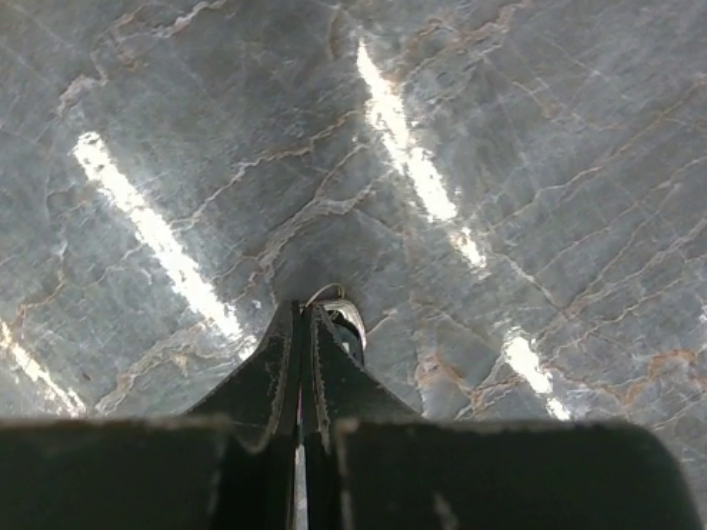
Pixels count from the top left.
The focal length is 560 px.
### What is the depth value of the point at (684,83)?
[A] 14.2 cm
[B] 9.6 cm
[A] 14.2 cm

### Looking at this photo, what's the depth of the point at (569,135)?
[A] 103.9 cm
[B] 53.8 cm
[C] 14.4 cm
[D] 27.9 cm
[C] 14.4 cm

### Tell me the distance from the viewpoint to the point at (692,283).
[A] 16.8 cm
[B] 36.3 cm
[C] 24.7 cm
[A] 16.8 cm

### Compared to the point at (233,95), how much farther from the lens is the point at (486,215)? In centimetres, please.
2.1 cm

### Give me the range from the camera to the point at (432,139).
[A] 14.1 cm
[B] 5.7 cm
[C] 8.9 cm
[A] 14.1 cm

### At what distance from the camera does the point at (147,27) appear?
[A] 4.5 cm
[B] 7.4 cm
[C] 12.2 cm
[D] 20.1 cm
[C] 12.2 cm

